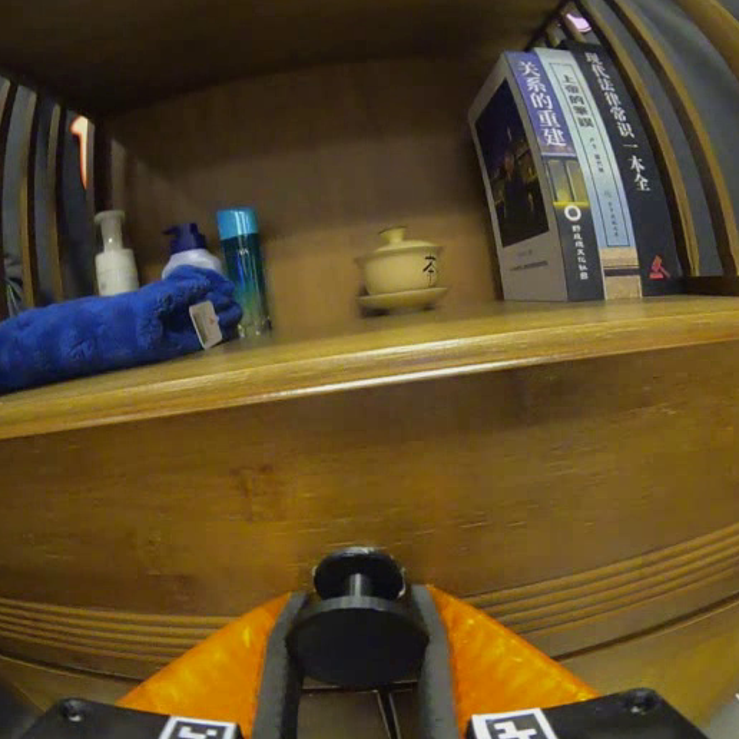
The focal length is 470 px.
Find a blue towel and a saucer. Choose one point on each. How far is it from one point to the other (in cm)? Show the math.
Blue towel: pixel (86, 335), depth ≈ 26.7 cm
Saucer: pixel (404, 300), depth ≈ 42.6 cm
Gap across the image ≈ 23.0 cm
Depth gap = 42.6 - 26.7 = 15.9 cm
Distance = √(gap across the image² + depth gap²) = √(23.0² + 15.9²) = 28.0 cm
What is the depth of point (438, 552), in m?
0.161
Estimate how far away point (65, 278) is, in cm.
40.8
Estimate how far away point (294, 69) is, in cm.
44.1
